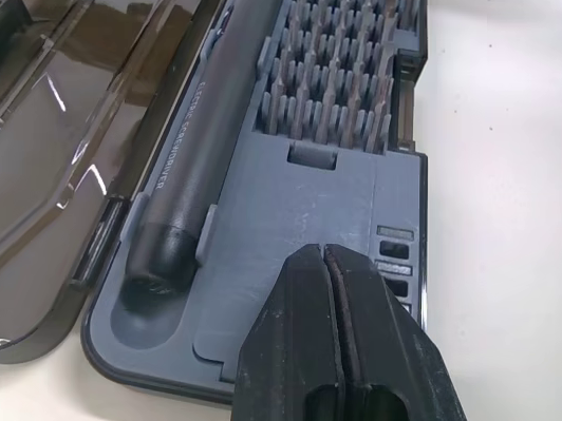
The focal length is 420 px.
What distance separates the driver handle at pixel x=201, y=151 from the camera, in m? 0.109 m
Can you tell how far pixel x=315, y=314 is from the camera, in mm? 66 mm
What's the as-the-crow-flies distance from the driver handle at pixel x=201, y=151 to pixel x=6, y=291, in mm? 62 mm
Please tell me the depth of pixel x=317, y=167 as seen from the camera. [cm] 12.2 cm
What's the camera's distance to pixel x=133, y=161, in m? 0.125 m
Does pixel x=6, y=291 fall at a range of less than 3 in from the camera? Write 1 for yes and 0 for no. 0
